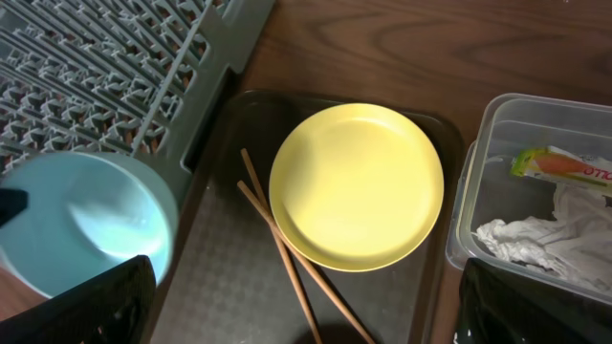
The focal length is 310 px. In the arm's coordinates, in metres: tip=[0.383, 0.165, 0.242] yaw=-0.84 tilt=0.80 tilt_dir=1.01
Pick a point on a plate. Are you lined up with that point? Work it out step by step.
Plate: pixel (358, 180)
Going straight down, the gripper lands at: (367, 279)
Error right in the picture ≈ -0.004 m
Error up in the picture ≈ 0.106 m
Picture right, in the arm's axes = (cos(yaw), sin(yaw)) = (cos(-0.84), sin(-0.84)) = (0.667, -0.745)
Picture up, in the arm's axes = (-sin(yaw), cos(yaw)) = (0.745, 0.667)
Move = error right × picture right + error up × picture up = -0.004 × (0.667, -0.745) + 0.106 × (0.745, 0.667) = (0.076, 0.074) m
New position = tip + move = (0.383, 0.165) + (0.076, 0.074) = (0.459, 0.239) m
Length of the move = √(0.076² + 0.074²) = 0.106 m
Lined up (within 0.02 m)? 0.106 ≥ 0.02, so no
